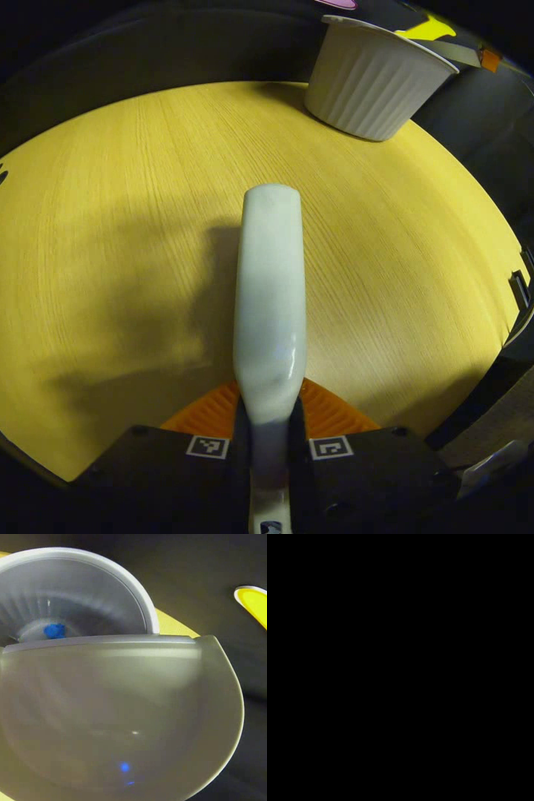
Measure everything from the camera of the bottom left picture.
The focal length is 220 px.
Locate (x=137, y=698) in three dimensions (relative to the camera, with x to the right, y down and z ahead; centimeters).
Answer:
(0.3, 2.9, 17.3)

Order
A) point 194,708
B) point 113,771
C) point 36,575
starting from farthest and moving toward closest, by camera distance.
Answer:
point 36,575
point 194,708
point 113,771

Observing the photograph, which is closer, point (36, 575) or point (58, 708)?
point (58, 708)

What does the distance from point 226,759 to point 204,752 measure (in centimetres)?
2.3

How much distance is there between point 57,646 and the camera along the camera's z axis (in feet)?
0.559

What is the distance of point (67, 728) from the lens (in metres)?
0.159

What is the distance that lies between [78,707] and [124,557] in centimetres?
23.5

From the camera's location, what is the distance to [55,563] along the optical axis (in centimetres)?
21.4

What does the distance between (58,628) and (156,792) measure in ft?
1.027

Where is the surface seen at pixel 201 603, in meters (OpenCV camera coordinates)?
(0.106, -0.116, 0.301)

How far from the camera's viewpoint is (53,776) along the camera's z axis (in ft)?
0.423

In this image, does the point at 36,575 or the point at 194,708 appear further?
the point at 36,575

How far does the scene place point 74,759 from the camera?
5.66 inches

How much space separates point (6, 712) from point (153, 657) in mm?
138

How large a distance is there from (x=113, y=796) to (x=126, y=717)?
72 millimetres

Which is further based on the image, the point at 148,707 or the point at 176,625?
the point at 176,625

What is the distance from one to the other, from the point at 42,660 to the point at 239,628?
0.300m

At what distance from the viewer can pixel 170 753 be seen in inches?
5.95

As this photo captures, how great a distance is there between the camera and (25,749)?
0.138 m

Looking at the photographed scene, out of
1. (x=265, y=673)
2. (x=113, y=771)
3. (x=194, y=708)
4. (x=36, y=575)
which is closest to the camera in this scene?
(x=113, y=771)

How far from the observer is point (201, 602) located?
30.0 cm

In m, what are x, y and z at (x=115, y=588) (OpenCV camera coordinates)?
(-0.018, -0.112, 0.244)

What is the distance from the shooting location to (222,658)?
0.168 meters
